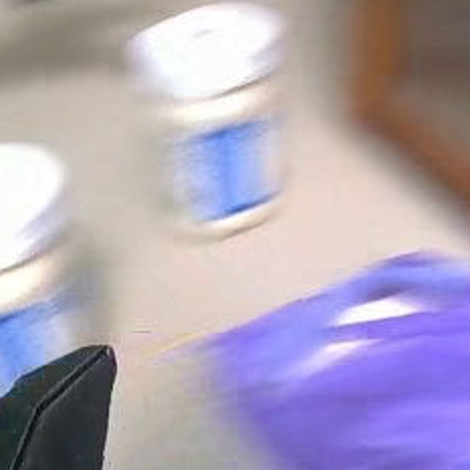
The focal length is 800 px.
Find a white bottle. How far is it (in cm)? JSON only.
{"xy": [212, 59], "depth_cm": 35.5}
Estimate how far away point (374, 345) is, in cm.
26.8
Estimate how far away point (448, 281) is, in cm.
28.8
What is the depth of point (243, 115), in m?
0.369
